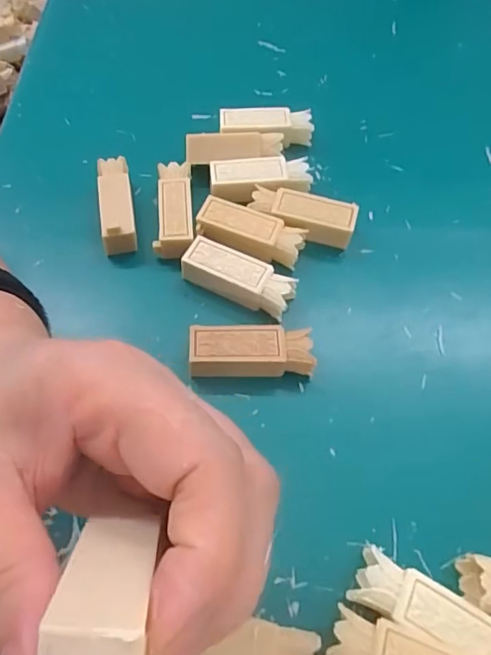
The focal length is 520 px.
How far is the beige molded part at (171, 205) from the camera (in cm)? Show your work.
Edge pixels: (178, 163), (173, 260)
Real size ≈ 5.9 cm
Size in pixels = √((178 − 173)² + (260 − 163)²) = 97 px
Distance from the camera = focal length × real size ÷ size in pixels = 520 × 5.9 ÷ 97 = 31.6 cm
